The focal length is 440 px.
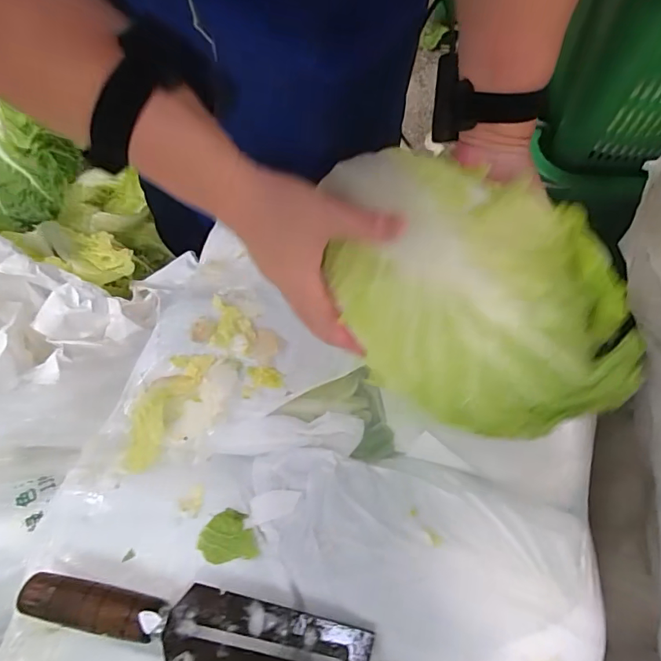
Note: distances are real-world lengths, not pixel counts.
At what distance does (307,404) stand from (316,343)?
0.196 feet

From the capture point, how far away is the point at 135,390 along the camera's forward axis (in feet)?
1.411

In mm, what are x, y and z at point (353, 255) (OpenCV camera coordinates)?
(17, -53, 321)

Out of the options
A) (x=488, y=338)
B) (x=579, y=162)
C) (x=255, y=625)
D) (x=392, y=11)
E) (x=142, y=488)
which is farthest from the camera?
(x=579, y=162)

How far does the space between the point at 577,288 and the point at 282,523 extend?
11.00 inches

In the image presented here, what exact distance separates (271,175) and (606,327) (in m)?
0.240

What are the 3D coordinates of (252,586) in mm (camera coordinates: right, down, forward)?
(-58, 193, 322)

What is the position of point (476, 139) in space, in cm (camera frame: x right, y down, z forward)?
(12.2, -15.8, 37.5)

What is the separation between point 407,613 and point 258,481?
0.155 m

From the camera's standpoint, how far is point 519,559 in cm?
32.1

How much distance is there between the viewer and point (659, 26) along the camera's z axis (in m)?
0.431

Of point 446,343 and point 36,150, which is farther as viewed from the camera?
point 36,150

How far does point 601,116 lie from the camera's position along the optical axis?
523 millimetres

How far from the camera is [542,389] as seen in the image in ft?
0.891

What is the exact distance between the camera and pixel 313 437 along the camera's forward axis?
390 mm

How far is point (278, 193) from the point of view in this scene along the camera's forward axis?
301mm

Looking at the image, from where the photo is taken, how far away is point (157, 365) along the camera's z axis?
17.14 inches

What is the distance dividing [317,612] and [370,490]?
9.8cm

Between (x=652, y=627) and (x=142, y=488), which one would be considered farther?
(x=652, y=627)

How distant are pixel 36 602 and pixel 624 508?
0.618 meters

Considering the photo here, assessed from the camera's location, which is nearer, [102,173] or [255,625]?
[255,625]

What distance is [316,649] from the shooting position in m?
0.298

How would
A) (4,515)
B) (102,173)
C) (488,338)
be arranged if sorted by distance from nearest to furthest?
(488,338), (4,515), (102,173)
